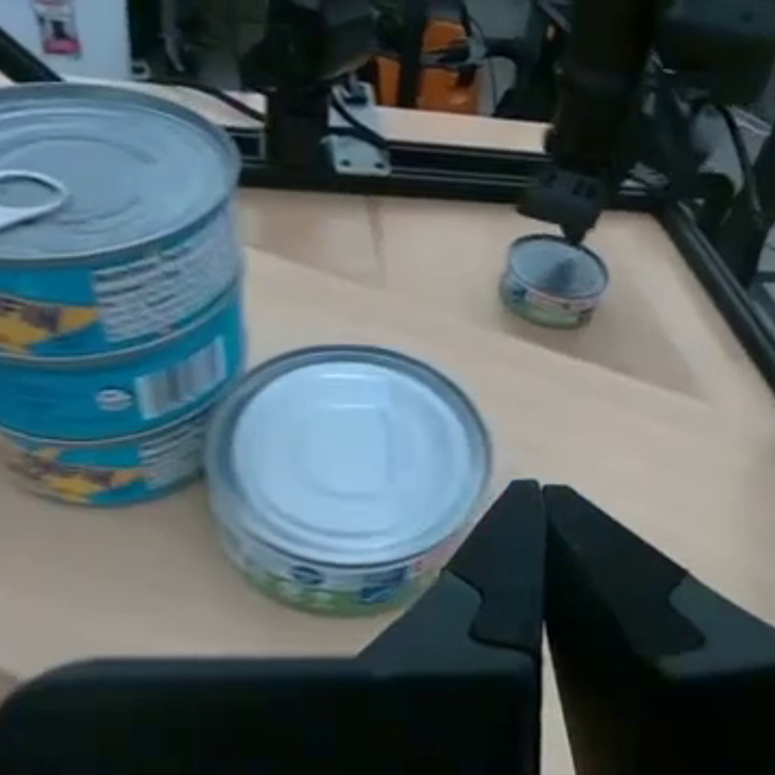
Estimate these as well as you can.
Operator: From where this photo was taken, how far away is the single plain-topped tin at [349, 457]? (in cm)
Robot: 20.9 cm
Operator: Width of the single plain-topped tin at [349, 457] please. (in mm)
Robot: 81 mm
